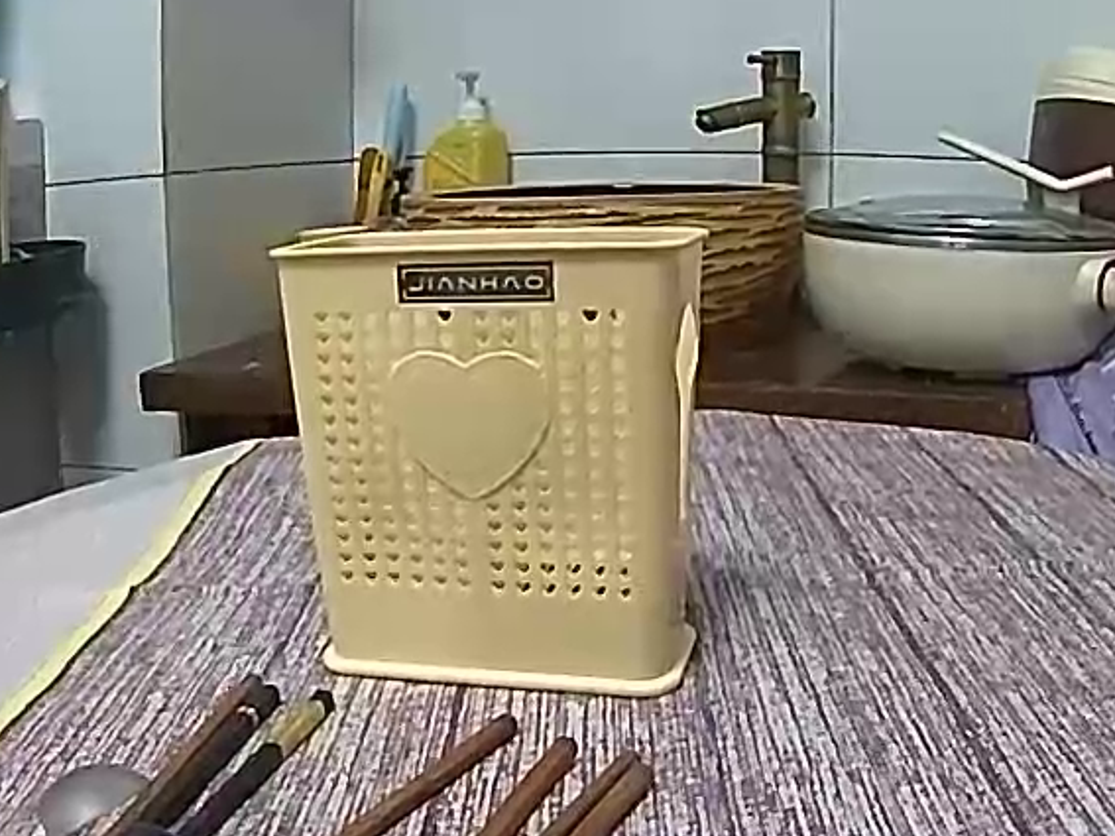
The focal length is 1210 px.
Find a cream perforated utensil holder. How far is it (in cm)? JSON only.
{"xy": [498, 378], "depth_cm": 39.1}
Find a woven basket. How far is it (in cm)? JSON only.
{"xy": [750, 227], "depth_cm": 103.2}
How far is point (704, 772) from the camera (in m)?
0.36
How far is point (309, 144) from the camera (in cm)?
133.0
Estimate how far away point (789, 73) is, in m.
1.24
